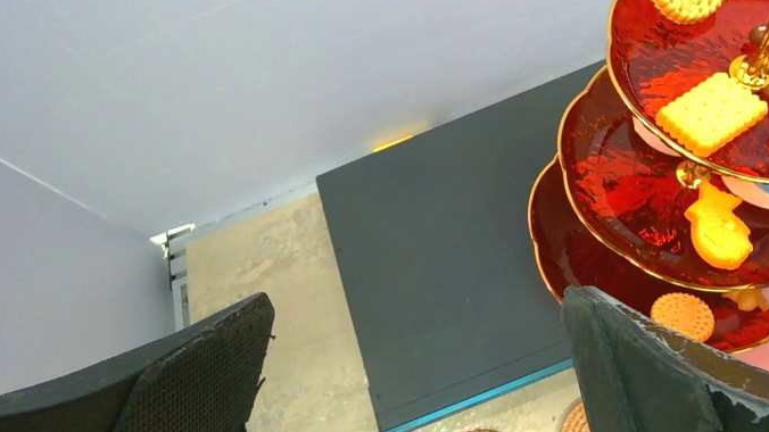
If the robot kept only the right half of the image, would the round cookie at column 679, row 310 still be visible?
yes
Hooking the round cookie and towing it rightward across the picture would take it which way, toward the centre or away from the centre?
away from the centre
